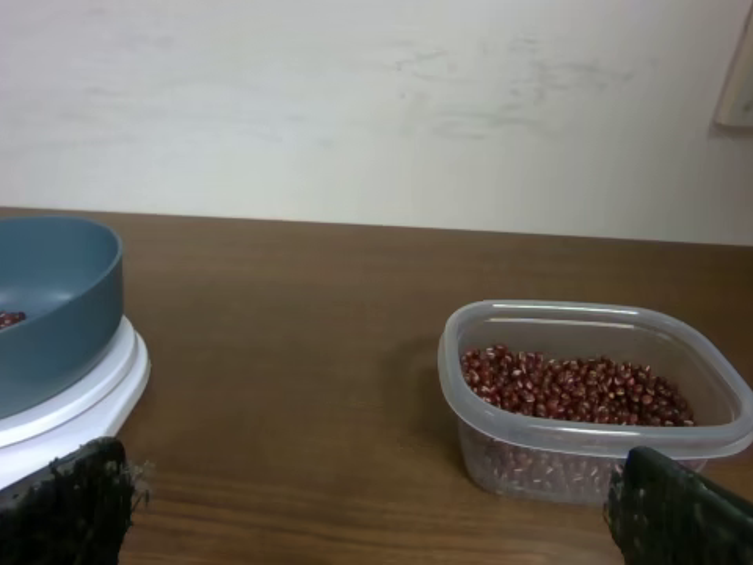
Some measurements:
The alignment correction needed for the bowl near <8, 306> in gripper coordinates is 0.27 m left and 0.10 m down.
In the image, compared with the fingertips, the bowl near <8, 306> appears higher.
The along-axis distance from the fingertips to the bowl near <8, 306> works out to 0.25 m.
